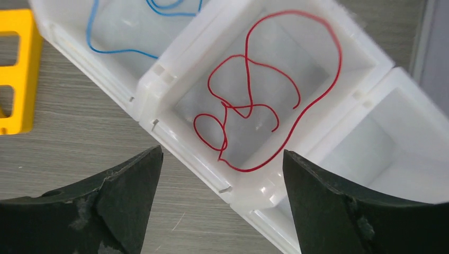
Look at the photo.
<question>Forward gap along the gripper's pointing direction between gripper tips and the white tray located at (159,69)?
1. 59 mm 2. 33 mm</question>
<answer>1. 59 mm</answer>
<question>Exercise: find the lateral displacement from the fingertips to the white tray located at (159,69).
1. 46 mm to the right 2. 46 mm to the left</question>
<answer>2. 46 mm to the left</answer>
